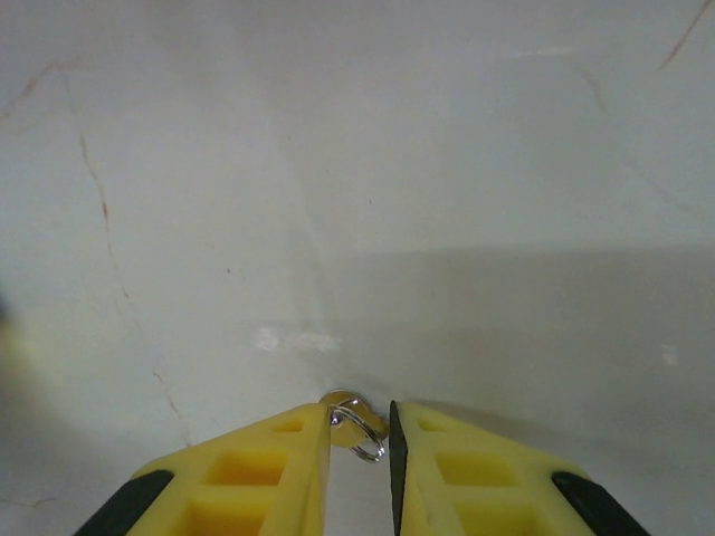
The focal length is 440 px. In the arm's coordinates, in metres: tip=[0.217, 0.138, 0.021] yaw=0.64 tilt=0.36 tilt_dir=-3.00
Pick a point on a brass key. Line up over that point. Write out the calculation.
Brass key: at (349, 411)
Where the gripper would land: (373, 401)
Error right in the picture ≈ -0.005 m
Error up in the picture ≈ -0.004 m
Picture right, in the arm's axes = (cos(yaw), sin(yaw)) = (cos(0.64), sin(0.64)) = (0.802, 0.597)
Picture up, in the arm's axes = (-sin(yaw), cos(yaw)) = (-0.597, 0.802)
Move = error right · picture right + error up · picture up = -0.005 · (0.802, 0.597) + (-0.004) · (-0.597, 0.802) = (-0.002, -0.006) m
Goal = tip + move = (0.217, 0.138) + (-0.002, -0.006) = (0.215, 0.132) m
Distance to move = √((-0.002)² + (-0.006)²) = 0.006 m
Lined up before the move (within 0.02 m)? 0.006 < 0.02, so yes
